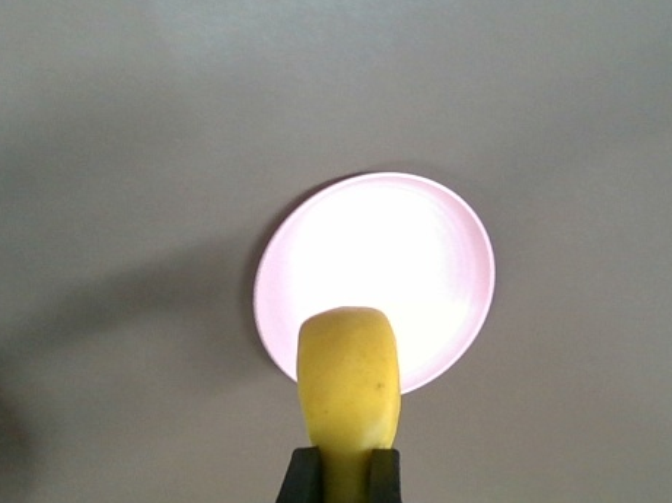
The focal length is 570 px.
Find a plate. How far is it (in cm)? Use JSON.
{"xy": [387, 241], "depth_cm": 44.9}
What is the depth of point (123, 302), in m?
0.41
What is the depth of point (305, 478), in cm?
14.0
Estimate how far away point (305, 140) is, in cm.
40.8
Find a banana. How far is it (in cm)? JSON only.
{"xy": [347, 355], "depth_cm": 16.4}
